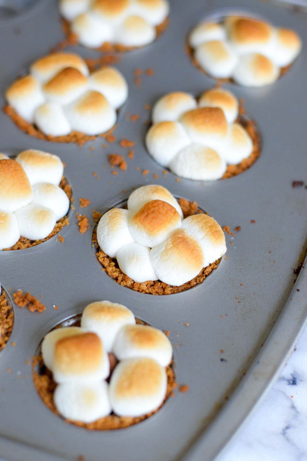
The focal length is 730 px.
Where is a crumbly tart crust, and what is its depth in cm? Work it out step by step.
Pixel: (102, 423)
Opposite edges: (35, 386), (159, 407)
Apparent span = √((159 − 35)² + (407 − 386)²) = 126 px
True span ≈ 4.3 cm
Distance from the camera = focal length × true span ÷ apparent span = 730 × 4.3 ÷ 126 = 24.9 cm
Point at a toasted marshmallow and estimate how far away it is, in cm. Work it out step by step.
Pixel: (137, 386)
Opposite edges: (116, 413), (157, 362)
Apparent span = √((157 − 116)² + (413 − 362)²) = 65 px
True span ≈ 2.2 cm
Distance from the camera = focal length × true span ÷ apparent span = 730 × 2.2 ÷ 65 = 24.7 cm
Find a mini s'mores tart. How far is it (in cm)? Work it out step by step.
Pixel: (105, 368)
Opposite edges: (33, 375), (171, 362)
Apparent span = √((171 − 33)² + (375 − 362)²) = 139 px
True span ≈ 4.7 cm
Distance from the camera = focal length × true span ÷ apparent span = 730 × 4.7 ÷ 139 = 24.7 cm
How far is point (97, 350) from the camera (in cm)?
24.7
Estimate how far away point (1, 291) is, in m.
0.274
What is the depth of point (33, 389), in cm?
25.1
